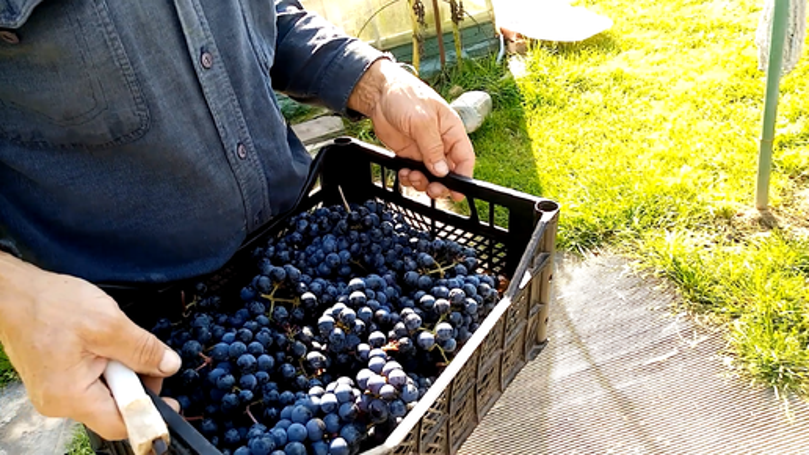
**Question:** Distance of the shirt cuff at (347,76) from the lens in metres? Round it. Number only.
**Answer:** 1.2

